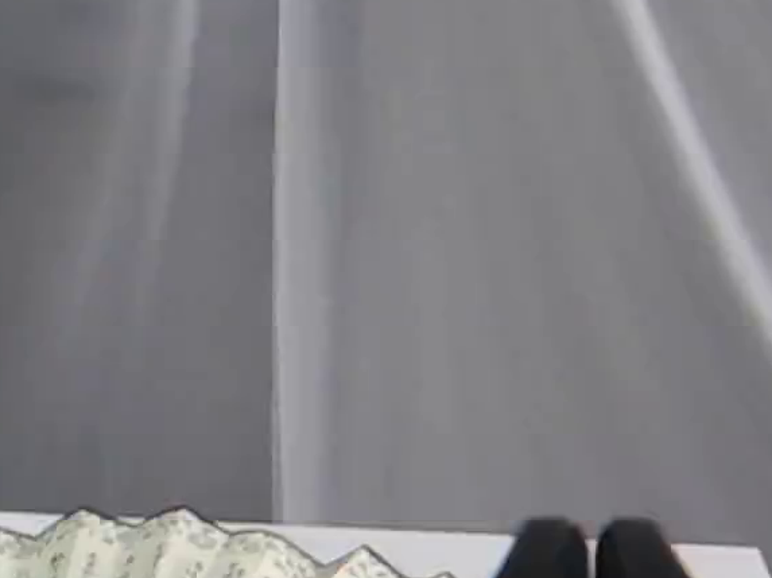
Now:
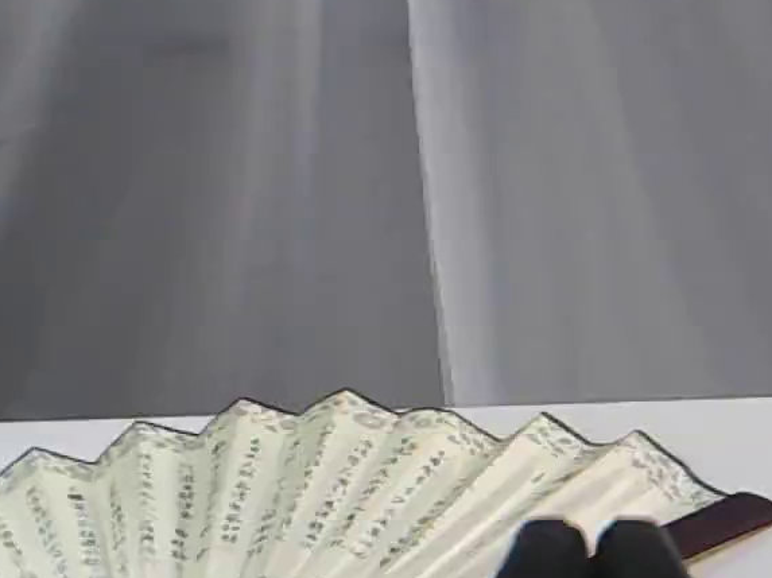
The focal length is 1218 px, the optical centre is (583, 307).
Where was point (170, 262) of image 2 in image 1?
[17, 297]
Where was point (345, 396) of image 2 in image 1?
[181, 515]
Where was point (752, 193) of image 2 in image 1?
[595, 295]
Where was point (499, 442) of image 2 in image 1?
[321, 569]
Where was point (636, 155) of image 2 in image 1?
[491, 248]
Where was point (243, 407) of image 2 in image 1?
[82, 517]
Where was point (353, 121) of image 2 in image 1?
[220, 183]
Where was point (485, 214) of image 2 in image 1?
[340, 287]
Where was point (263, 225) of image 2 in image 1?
[117, 272]
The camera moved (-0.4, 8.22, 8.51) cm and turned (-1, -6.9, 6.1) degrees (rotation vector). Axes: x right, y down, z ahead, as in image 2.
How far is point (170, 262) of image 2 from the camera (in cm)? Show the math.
Same point in image 1: (17, 297)
Lens distortion: small
Corrected for the turn = (17, 297) rotated by (1, 6.9, -6.1) degrees = (187, 327)
Parallax in y = 327 − 262 = 65 px
Pixels from centre = 327 − 307 = 20 px
Depth = (focal length × move down − pixels from centre × move ahead) / parallax = (1218 × 8.22 − 20 × 8.51) / 65 = (10011.96 − 170.2) / 65 = 9841.76 / 65 = 151.4 cm
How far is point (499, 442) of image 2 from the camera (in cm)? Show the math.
Same point in image 1: (321, 569)
Lens distortion: small
Corrected for the turn = (321, 569) rotated by (1, 6.9, -6.1) degrees = (499, 561)
Parallax in y = 561 − 442 = 119 px
Pixels from centre = 561 − 307 = 254 px
Depth = (focal length × move down − pixels from centre × move ahead) / parallax = (1218 × 8.22 − 254 × 8.51) / 119 = (10011.96 − 2161.54) / 119 = 7850.42 / 119 = 66.0 cm
